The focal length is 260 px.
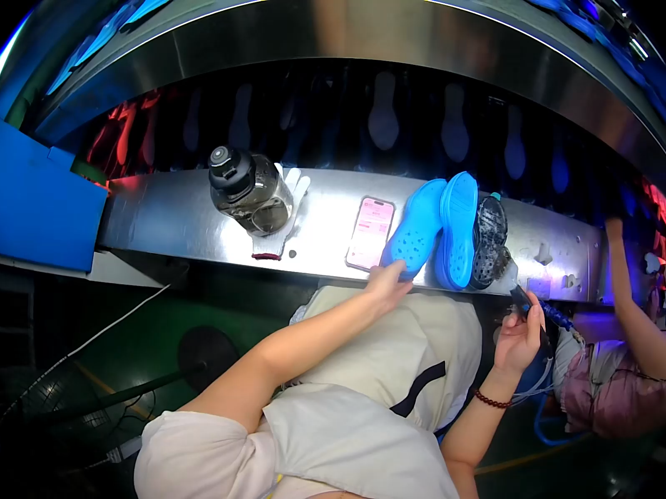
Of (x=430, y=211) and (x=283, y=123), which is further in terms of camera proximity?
(x=283, y=123)

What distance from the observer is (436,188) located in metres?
0.510

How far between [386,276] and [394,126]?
1.380 feet

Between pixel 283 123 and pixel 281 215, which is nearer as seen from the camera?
pixel 281 215

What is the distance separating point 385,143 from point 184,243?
0.558m

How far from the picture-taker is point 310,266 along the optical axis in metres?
0.535

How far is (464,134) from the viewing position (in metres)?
0.559

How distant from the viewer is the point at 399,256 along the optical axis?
452mm

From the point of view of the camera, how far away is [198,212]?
1.888 feet

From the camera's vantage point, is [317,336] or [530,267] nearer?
[317,336]

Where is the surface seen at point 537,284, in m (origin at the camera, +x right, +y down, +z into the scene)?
(0.493, 0.077, 0.470)

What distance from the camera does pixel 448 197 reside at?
0.462 m

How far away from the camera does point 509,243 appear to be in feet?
1.640

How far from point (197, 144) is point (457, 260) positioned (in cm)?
76.0

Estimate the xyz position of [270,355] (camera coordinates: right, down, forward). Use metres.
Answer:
(-0.084, 0.141, 0.316)

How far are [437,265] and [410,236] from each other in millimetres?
76

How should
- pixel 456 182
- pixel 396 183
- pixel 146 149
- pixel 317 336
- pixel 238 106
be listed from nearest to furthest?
pixel 317 336 < pixel 456 182 < pixel 396 183 < pixel 238 106 < pixel 146 149

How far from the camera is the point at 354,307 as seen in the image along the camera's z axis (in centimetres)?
35.2

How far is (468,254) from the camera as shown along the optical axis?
18.29 inches

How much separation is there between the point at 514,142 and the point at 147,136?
1.155m

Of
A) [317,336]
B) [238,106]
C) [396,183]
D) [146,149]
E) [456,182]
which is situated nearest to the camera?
[317,336]

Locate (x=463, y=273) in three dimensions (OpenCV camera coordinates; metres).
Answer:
(0.256, 0.045, 0.456)

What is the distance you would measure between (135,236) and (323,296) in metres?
0.562
